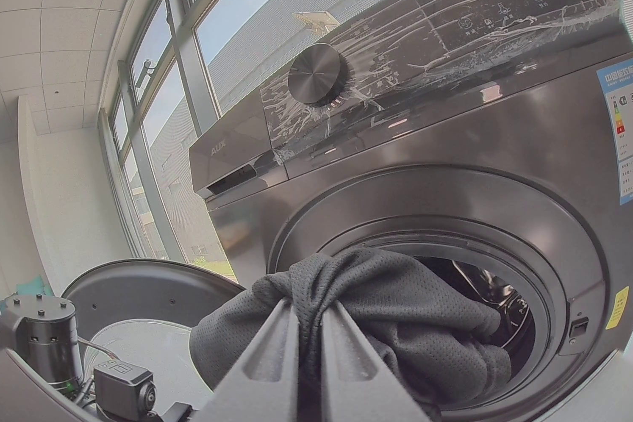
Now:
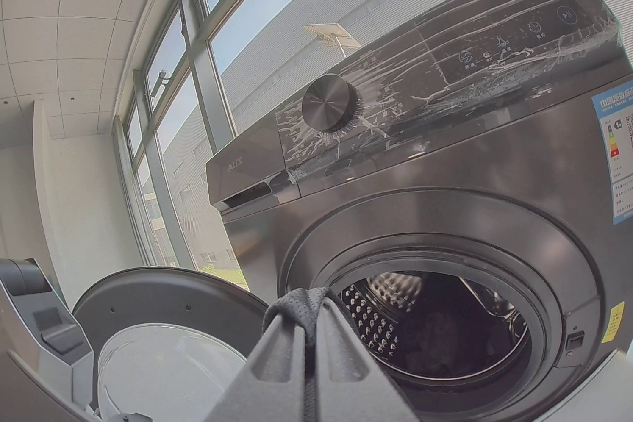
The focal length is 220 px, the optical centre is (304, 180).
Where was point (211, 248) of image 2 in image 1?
[200, 240]
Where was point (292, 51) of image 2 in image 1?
[280, 37]
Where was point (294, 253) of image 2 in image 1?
[282, 241]
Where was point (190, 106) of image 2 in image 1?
[177, 98]
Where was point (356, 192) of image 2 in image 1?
[348, 172]
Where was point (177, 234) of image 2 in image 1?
[166, 228]
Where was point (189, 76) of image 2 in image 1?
[175, 65]
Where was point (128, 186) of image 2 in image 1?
[115, 180]
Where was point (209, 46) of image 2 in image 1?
[194, 34]
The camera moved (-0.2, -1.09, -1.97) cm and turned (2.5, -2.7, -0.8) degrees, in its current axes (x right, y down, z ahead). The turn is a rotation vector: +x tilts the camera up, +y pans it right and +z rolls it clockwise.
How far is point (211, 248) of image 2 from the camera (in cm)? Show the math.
In image 1: (200, 240)
Lens distortion: too large to triangulate
Estimated depth: about 176.3 cm
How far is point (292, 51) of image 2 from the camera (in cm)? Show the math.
In image 1: (280, 37)
Lens distortion: too large to triangulate
Estimated depth: about 101.5 cm
